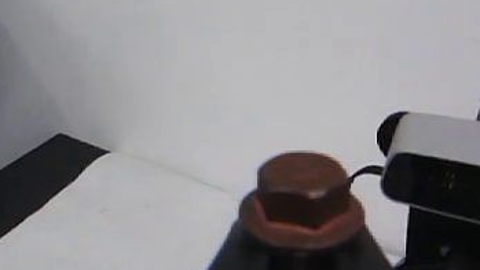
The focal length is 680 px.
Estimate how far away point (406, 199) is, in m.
0.23
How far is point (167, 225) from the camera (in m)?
0.73
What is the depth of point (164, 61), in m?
0.77
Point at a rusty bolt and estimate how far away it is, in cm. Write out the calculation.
Pixel: (301, 207)
Endpoints: (301, 152), (301, 248)
Apparent span = 248 − 152 = 96 px
Real span ≈ 1.4 cm
Distance = focal length × real span / apparent span = 680 × 1.4 / 96 = 9.9 cm
